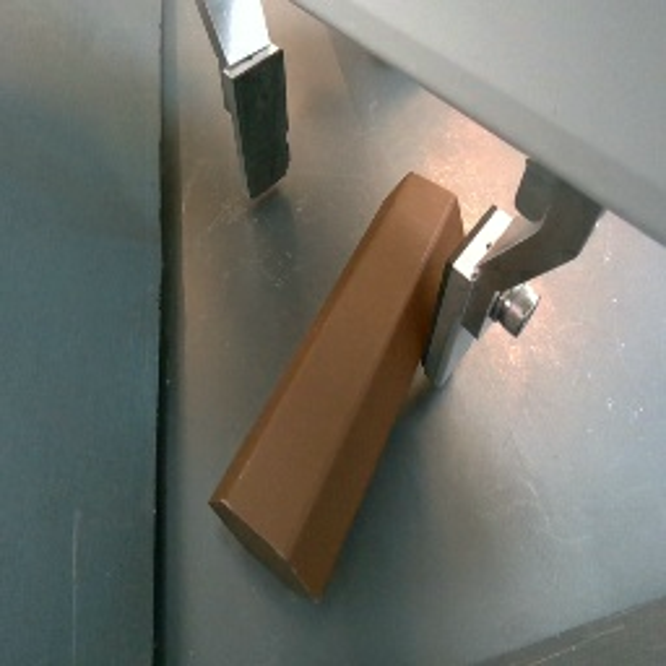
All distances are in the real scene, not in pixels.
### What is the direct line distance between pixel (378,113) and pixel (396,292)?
4.1 inches

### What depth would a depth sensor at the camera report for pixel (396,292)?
5.0 inches

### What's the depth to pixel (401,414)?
5.1 inches

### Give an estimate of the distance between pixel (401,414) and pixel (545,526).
1.9 inches

